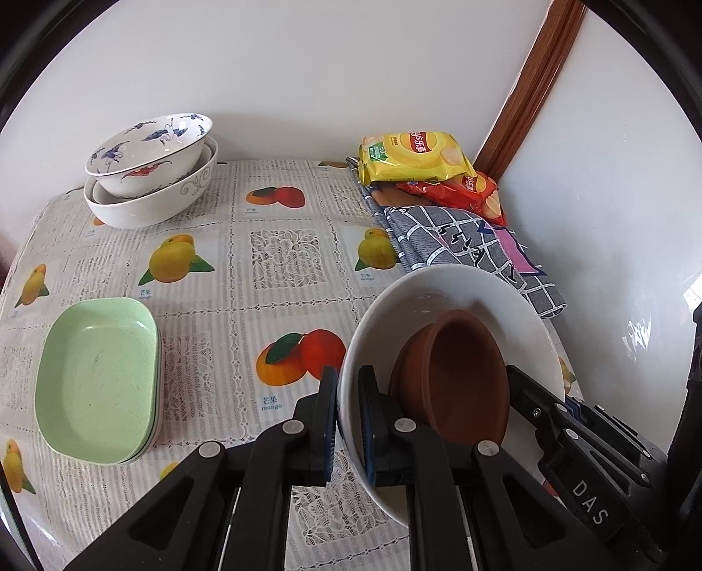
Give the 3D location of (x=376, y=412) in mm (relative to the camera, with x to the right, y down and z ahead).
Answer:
(10, 35, 84)

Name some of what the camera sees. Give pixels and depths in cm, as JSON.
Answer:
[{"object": "yellow chip bag", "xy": [413, 158], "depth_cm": 36.2}, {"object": "large white bowl", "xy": [456, 286], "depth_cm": 12.6}, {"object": "red chip bag", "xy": [461, 193], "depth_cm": 39.7}, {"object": "fruit-print tablecloth", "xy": [281, 255], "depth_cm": 29.3}, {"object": "folded grey checked cloth", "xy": [461, 237], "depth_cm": 33.8}]

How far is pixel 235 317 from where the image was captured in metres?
0.239

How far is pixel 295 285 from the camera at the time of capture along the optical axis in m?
0.276

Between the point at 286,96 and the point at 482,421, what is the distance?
1.568ft

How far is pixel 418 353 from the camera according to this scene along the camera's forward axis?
109 mm

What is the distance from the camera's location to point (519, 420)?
0.402 ft

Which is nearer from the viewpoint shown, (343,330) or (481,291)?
(481,291)

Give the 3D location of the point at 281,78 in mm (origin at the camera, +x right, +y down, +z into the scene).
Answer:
(-101, -352, 300)

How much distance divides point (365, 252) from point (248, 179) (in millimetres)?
215

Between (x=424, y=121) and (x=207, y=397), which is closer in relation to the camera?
(x=207, y=397)

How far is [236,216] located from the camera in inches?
12.09

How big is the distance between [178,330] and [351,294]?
18.1cm

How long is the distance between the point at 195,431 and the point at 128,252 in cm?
22.2

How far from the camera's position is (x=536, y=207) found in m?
0.466

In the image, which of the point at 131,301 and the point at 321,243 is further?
the point at 321,243

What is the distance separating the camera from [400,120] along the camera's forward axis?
42.2 centimetres

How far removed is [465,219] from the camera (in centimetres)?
35.1
